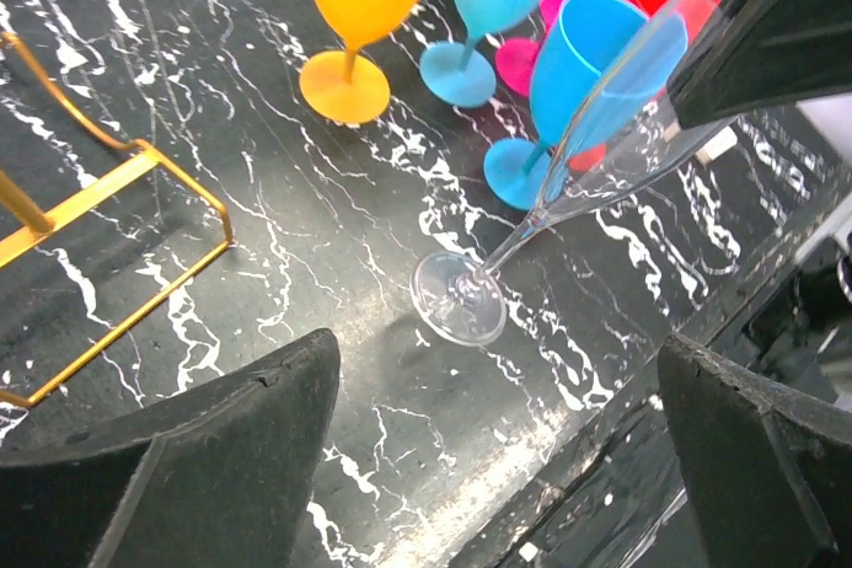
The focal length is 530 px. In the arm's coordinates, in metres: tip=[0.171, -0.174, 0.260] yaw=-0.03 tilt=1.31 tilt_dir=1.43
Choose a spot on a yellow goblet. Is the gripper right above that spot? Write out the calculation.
Yellow goblet: pixel (364, 5)
Where the gripper would land: (366, 438)
Offset right in the image: about -0.047 m
Offset up in the image: about 0.250 m
Image right, in the arm's axes = (cos(yaw), sin(yaw)) = (cos(-0.03), sin(-0.03)) = (1.000, -0.030)
Image up, in the arm's axes = (-sin(yaw), cos(yaw)) = (0.030, 1.000)
Move = offset right * image right + offset up * image up = -0.047 * (1.000, -0.030) + 0.250 * (0.030, 1.000) = (-0.040, 0.251) m
Goal = tip + move = (0.171, -0.174) + (-0.040, 0.251) = (0.131, 0.077) m
Length of the move = sqrt((-0.040)^2 + 0.251^2) = 0.254 m
Lined up (within 0.02 m)? 0.254 >= 0.02, so no
